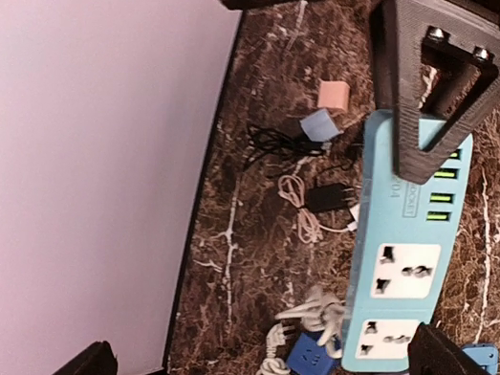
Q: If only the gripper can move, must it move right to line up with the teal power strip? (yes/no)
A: yes
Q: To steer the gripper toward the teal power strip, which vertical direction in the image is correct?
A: up
